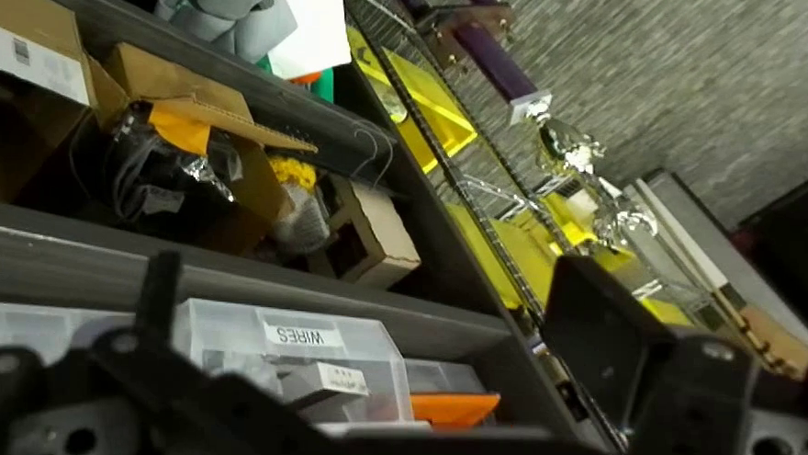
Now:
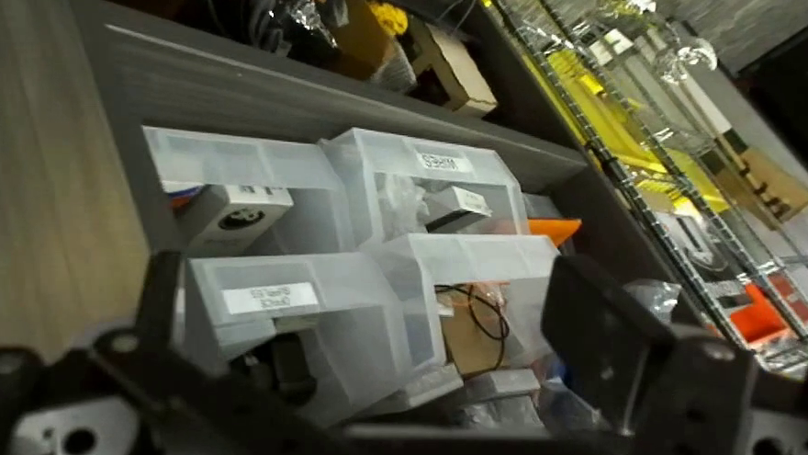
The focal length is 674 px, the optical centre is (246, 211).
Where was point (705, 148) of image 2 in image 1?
[702, 302]
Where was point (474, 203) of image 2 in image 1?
[345, 381]
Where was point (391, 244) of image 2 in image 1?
hidden
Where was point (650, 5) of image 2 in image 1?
[588, 167]
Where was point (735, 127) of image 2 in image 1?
[733, 282]
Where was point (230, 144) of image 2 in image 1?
[32, 316]
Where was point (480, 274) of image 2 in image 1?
out of view
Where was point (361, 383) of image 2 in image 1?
out of view
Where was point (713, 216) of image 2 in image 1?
hidden
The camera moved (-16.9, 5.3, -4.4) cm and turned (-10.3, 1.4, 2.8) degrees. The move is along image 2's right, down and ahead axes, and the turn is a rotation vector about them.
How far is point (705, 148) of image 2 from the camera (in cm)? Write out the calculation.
Match in image 1: (702, 302)
Lens distortion: small
Corrected for the turn = (702, 302) rotated by (10.3, -1.4, -2.8) degrees = (677, 158)
Disparity in x = 677 − 705 = -28 px
Pixels from centre = 677 − 246 = 431 px
Depth = (focal length × move right − pixels from centre × move ahead) / disparity = (674 × (-16.9) − 431 × (-4.4)) / (-28) = (-11390.6 − (-1896.4)) / (-28) = -9494.2 / (-28) = 339.1 cm
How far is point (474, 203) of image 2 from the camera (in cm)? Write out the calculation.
Match in image 1: (345, 381)
Lens distortion: small
Corrected for the turn = (345, 381) rotated by (10.3, -1.4, -2.8) degrees = (331, 252)
Disparity in x = 331 − 474 = -143 px
Pixels from centre = 331 − 246 = 85 px
Depth = (focal length × move right − pixels from centre × move ahead) / disparity = (674 × (-16.9) − 85 × (-4.4)) / (-143) = (-11390.6 − (-374)) / (-143) = -11016.6 / (-143) = 77.0 cm
